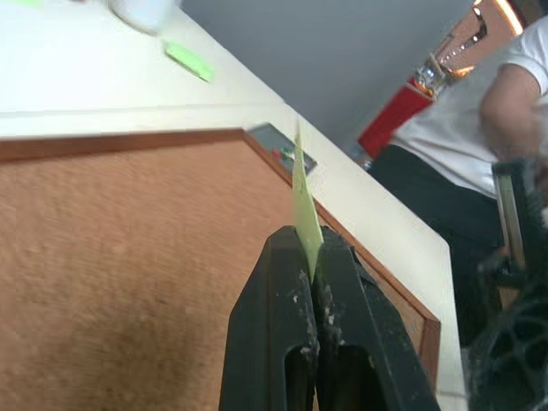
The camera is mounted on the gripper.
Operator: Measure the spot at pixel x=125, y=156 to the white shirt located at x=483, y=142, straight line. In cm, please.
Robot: ~86.2 centimeters
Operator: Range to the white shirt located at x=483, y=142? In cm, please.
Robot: ~83.8 centimeters
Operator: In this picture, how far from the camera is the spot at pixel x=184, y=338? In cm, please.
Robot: ~16.5 centimeters
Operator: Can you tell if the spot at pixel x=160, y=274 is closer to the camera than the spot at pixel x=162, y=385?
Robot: no
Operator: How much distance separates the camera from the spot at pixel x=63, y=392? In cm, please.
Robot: ~12.2 centimeters
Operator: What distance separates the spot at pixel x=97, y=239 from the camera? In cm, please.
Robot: ~17.6 centimeters
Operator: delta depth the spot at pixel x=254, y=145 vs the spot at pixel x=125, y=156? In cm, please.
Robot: ~14.8 centimeters
